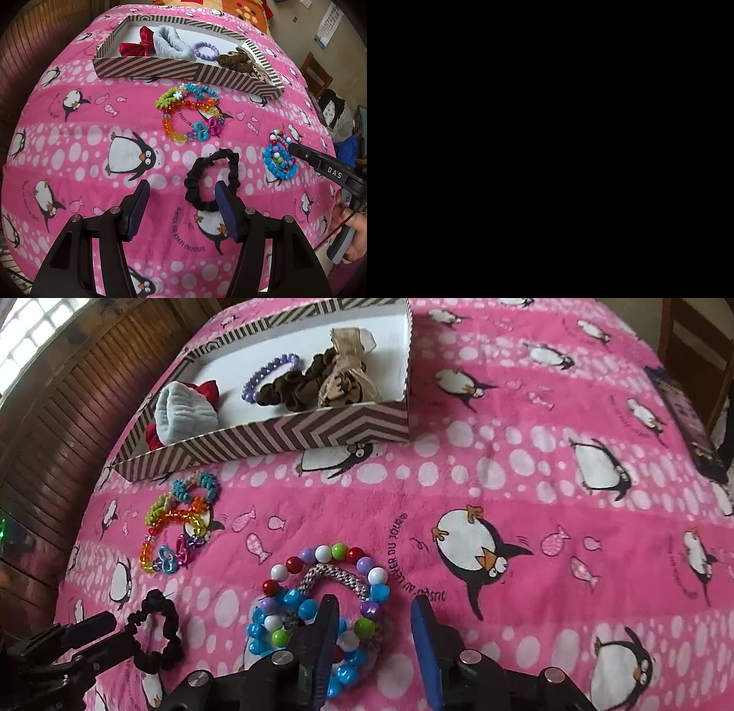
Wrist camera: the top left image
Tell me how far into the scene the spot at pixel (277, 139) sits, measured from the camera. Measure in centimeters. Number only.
18.9
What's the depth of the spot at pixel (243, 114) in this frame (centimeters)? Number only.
19.3
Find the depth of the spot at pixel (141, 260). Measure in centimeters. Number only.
10.1
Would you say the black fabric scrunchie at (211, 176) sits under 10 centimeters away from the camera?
No
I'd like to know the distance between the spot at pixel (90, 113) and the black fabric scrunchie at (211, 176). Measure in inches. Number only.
6.4
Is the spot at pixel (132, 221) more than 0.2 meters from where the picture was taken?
No
